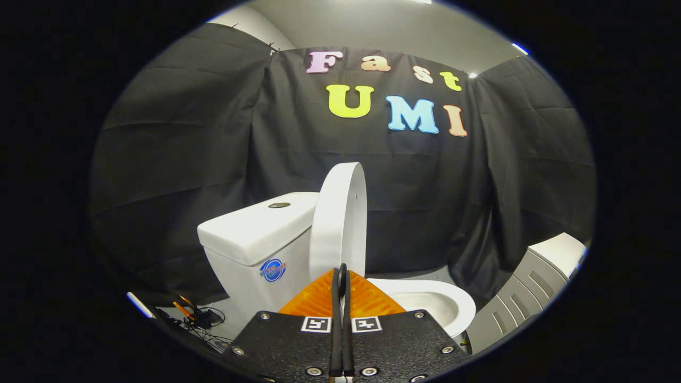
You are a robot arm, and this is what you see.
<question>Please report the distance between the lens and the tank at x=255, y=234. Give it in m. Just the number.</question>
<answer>0.170</answer>
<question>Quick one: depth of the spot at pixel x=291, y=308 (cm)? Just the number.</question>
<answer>8.1</answer>
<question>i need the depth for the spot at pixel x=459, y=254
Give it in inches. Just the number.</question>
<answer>42.1</answer>
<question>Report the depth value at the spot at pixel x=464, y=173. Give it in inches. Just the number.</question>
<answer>40.9</answer>
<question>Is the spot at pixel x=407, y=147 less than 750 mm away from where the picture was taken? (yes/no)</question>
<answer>No</answer>
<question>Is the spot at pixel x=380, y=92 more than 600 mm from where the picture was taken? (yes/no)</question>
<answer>Yes</answer>
